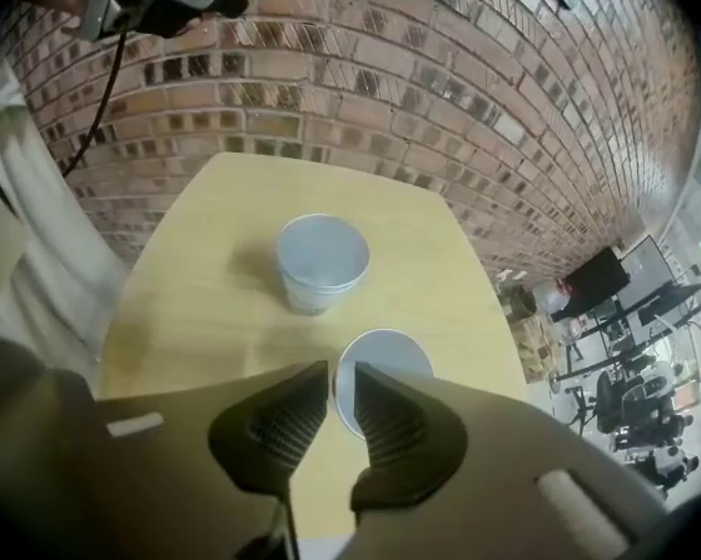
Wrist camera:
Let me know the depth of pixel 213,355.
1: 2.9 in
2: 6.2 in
2: 6.2 in
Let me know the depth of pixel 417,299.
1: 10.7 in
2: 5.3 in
1: 10.7 in
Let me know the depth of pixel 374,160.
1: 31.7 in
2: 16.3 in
2: 16.3 in
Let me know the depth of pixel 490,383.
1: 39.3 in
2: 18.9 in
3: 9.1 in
3: 9.1 in
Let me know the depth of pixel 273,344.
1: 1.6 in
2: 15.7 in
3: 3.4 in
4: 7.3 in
4: 7.3 in
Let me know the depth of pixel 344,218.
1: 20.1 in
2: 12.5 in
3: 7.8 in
2: 12.5 in
